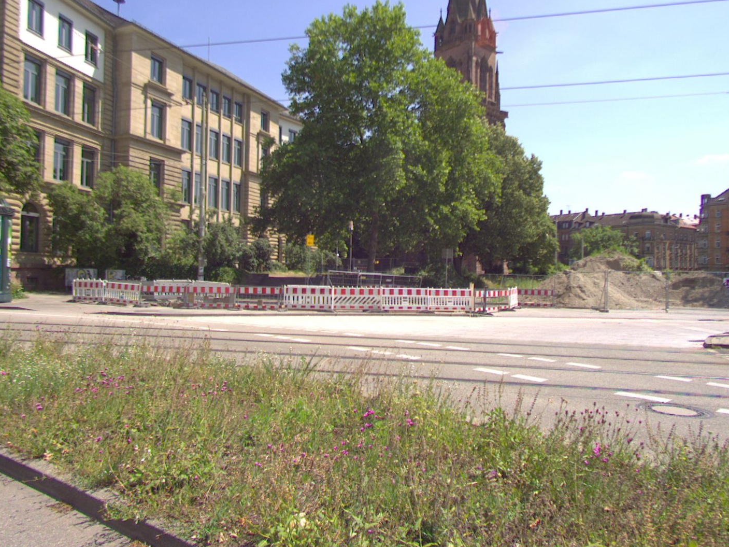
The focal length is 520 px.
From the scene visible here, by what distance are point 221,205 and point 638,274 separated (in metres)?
36.4

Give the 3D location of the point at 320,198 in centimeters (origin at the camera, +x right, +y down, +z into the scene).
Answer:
(-290, -477, 3389)

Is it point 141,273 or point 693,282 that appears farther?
point 693,282

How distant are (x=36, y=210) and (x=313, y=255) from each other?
1167 inches

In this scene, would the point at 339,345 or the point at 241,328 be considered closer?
the point at 339,345

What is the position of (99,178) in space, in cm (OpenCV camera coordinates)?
(-1701, -597, 3277)

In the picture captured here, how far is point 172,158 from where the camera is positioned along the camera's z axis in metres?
42.3

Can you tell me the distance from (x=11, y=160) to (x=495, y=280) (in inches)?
2233

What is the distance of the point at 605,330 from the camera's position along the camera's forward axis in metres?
16.3

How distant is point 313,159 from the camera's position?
34272mm

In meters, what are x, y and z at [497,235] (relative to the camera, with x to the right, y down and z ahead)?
(11.66, -3.24, 45.40)

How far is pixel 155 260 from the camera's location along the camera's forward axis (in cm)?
3132

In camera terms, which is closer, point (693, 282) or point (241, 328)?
point (241, 328)

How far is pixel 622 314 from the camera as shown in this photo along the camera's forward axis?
24.9 metres

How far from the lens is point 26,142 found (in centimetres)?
2782

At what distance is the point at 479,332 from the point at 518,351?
3816 millimetres

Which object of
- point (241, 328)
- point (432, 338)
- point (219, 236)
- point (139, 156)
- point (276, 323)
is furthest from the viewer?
point (139, 156)

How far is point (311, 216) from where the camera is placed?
35.7 metres

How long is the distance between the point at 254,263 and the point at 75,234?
18934 millimetres

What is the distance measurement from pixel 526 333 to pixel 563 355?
4.71 meters

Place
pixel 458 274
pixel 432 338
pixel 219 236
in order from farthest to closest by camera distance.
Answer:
1. pixel 458 274
2. pixel 219 236
3. pixel 432 338

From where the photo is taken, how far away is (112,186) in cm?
3207

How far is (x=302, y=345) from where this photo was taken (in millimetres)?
11214
